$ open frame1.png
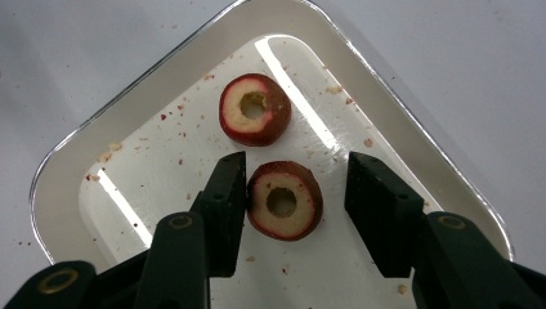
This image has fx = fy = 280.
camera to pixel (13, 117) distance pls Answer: About 6 inches
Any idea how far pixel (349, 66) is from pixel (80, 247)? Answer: About 6 inches
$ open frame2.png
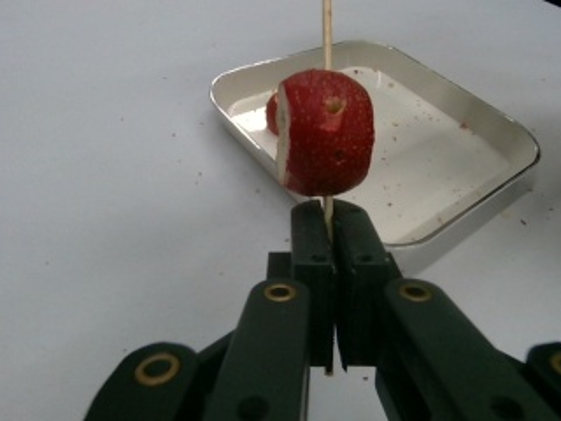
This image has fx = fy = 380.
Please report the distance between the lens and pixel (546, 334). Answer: About 6 inches
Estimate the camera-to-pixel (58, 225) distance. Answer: About 6 inches
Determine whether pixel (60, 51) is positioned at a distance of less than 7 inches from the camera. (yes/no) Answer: No
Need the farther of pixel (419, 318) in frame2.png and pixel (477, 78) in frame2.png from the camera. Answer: Pixel (477, 78) in frame2.png
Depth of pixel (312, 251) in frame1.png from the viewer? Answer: About 5 inches
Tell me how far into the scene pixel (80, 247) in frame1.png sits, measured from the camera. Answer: About 5 inches
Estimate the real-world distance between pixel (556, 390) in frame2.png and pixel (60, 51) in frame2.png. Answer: About 12 inches
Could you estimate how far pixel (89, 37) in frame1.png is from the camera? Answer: About 6 inches
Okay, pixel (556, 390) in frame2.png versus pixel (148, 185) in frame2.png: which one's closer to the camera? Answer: Pixel (556, 390) in frame2.png
